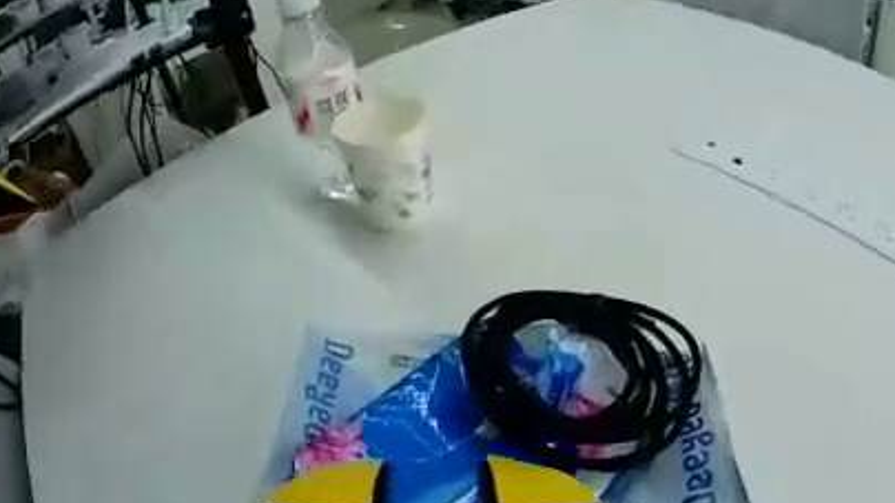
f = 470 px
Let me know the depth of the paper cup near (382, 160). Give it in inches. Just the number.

11.4

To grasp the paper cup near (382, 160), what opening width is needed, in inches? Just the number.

2.1

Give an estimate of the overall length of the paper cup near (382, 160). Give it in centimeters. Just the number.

9.8

